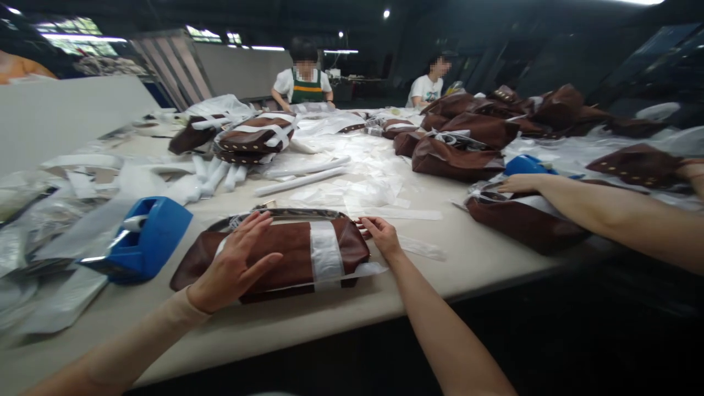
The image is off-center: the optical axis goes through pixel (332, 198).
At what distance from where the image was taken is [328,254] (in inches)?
12.71

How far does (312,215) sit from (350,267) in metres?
0.219

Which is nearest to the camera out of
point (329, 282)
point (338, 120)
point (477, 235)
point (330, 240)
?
point (329, 282)

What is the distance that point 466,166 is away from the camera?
23.72 inches

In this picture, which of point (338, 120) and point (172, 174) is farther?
point (338, 120)

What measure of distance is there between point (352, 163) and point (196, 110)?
112.5 cm

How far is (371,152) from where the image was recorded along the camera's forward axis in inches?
33.33

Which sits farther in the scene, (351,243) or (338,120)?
(338,120)

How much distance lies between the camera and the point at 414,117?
1.331 m

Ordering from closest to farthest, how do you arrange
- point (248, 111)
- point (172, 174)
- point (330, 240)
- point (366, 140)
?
point (330, 240) < point (172, 174) < point (366, 140) < point (248, 111)

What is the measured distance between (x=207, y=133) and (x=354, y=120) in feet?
2.481

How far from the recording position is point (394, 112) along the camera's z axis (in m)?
1.584

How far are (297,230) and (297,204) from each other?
162 mm

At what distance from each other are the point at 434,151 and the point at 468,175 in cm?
16.1

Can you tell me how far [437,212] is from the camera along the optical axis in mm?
517

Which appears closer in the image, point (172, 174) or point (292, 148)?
point (172, 174)

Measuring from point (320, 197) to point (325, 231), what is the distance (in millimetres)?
198

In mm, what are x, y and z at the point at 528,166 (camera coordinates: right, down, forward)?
(746, -161, 672)

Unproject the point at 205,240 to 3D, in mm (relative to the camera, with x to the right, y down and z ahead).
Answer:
(-252, 111, 350)

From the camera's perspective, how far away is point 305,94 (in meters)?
1.478

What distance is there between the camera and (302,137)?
39.75 inches

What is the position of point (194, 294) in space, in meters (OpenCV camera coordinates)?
(-0.163, 0.151, 0.208)

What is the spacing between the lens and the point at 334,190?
1.902 feet
